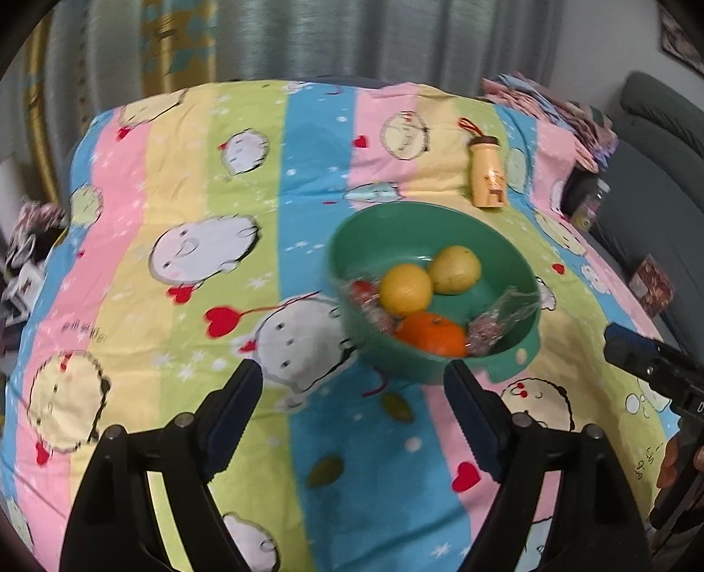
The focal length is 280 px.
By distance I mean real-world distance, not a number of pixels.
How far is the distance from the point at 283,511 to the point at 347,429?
0.09 meters

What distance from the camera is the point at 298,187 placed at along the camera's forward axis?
45.3cm

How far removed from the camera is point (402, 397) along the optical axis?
0.22 metres

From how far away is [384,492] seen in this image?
0.543 feet

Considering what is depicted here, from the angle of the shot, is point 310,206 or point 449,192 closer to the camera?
point 310,206

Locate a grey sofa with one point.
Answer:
(662, 185)

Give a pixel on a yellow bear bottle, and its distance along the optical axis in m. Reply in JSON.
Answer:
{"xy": [486, 176], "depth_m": 0.438}

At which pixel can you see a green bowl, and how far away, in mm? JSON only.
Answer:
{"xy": [422, 230], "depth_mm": 322}

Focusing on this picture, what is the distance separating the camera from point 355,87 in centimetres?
41.6

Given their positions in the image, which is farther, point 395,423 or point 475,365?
point 395,423

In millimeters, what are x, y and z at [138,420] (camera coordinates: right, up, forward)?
(-195, -121, 174)

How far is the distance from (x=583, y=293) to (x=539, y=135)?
410 mm

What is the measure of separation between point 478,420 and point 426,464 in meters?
0.15

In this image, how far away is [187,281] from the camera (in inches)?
11.63

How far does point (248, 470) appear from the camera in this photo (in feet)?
0.55

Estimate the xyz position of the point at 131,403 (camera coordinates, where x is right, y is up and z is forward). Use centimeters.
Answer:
(-21.0, -11.0, 18.3)

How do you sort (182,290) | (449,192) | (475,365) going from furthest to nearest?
(449,192), (182,290), (475,365)

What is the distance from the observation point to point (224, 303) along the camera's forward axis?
0.28 metres

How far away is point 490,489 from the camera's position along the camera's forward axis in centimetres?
15.9

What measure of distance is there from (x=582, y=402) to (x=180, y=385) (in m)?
0.41
